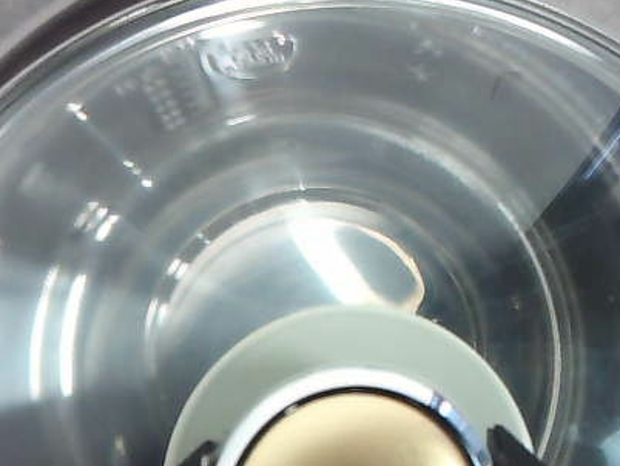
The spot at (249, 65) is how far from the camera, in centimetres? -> The camera is 18 cm from the spot at (249, 65).
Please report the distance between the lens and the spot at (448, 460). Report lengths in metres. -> It's about 0.09 m away.
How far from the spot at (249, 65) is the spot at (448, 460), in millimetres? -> Roughly 117 mm in a straight line.
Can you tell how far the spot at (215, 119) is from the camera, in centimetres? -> I'd estimate 19 cm.
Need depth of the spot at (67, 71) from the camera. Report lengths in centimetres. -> The depth is 17 cm.
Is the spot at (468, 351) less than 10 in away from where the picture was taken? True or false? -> True.
